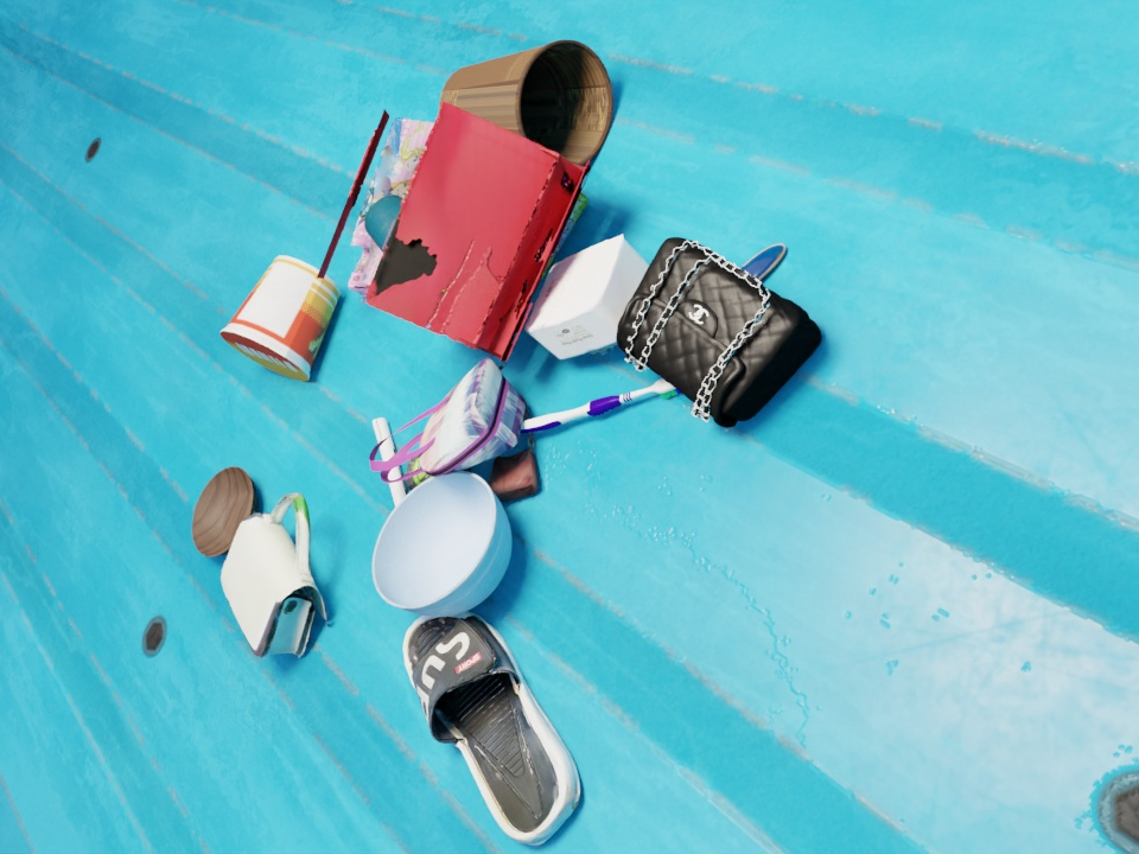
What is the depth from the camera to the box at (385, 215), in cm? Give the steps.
Opposite edges: (414, 119), (348, 288)
Real span parallel to the image plane: about 22.5 cm
Span in the image = sqrt((414 - 348)^2 + (288 - 119)^2) = 181 px
Focal length: about 1090 px
Depth = focal length * real span / span in the image = 1090 * 22.5 / 181 = 135.5 cm
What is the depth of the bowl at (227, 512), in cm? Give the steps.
Opposite edges: (247, 472), (196, 548)
Real span parallel to the image plane: about 11.6 cm
Span in the image = sqrt((247 - 196)^2 + (548 - 472)^2) = 92 px
Depth = focal length * real span / span in the image = 1090 * 11.6 / 92 = 137.4 cm
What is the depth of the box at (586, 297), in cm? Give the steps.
Opposite edges: (618, 235), (564, 359)
Real span parallel to the image plane: about 13.3 cm
Span in the image = sqrt((618 - 564)^2 + (359 - 235)^2) = 135 px
Depth = focal length * real span / span in the image = 1090 * 13.3 / 135 = 107.4 cm
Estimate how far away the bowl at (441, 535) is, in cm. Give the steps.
Opposite edges: (441, 475), (441, 616)
Real span parallel to the image plane: about 13.9 cm
Span in the image = 616 - 475 = 141 px
Depth = focal length * real span / span in the image = 1090 * 13.9 / 141 = 107.5 cm
